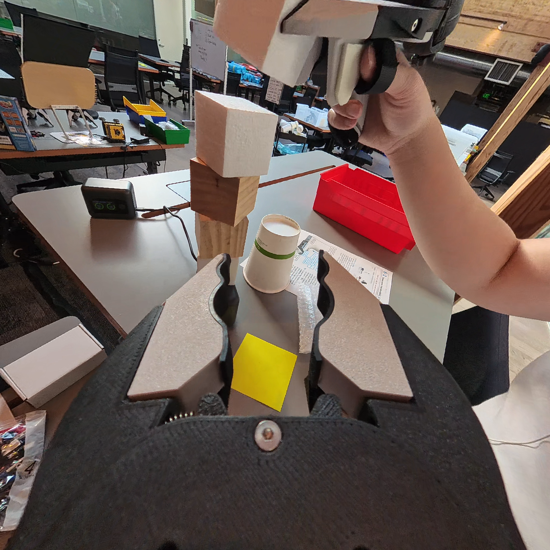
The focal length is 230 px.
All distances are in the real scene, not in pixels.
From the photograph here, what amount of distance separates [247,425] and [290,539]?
19 millimetres

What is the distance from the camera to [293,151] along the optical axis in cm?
322.0

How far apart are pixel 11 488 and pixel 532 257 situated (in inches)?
33.60

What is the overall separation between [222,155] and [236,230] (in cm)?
8.3

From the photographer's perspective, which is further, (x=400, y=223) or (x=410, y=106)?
(x=400, y=223)

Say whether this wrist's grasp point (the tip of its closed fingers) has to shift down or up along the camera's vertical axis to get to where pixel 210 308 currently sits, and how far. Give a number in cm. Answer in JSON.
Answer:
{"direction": "down", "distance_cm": 2.7}

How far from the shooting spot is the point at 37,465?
0.431 metres

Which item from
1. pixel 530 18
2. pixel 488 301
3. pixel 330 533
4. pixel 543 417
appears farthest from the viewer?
pixel 530 18

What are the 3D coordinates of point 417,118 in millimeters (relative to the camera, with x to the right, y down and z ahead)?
(145, -159, 235)

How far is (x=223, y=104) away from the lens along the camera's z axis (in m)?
0.163

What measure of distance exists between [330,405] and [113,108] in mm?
4419

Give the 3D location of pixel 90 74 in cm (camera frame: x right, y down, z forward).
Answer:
(-106.0, -115.0, 132.5)

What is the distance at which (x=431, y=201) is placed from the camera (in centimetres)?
27.9

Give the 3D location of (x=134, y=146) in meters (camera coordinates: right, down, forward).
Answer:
(-0.949, -0.867, 1.561)

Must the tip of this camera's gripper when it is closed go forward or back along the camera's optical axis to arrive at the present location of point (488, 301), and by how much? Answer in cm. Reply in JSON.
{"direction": "forward", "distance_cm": 16.0}

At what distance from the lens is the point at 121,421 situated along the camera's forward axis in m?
0.056

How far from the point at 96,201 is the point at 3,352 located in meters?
0.486

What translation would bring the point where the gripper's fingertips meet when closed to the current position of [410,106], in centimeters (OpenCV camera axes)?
(13.2, -14.8, 7.0)

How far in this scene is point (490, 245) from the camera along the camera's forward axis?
0.925 feet

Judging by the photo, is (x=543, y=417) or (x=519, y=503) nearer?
(x=519, y=503)

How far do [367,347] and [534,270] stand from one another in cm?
33.5

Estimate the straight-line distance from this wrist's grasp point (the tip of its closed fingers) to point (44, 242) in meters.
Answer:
0.437

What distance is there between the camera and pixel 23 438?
17.13 inches

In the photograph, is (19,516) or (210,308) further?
(19,516)

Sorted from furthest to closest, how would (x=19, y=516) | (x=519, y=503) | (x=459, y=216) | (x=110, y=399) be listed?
(x=19, y=516) > (x=459, y=216) > (x=519, y=503) > (x=110, y=399)

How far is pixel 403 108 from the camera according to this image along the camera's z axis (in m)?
0.225

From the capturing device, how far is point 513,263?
0.933ft
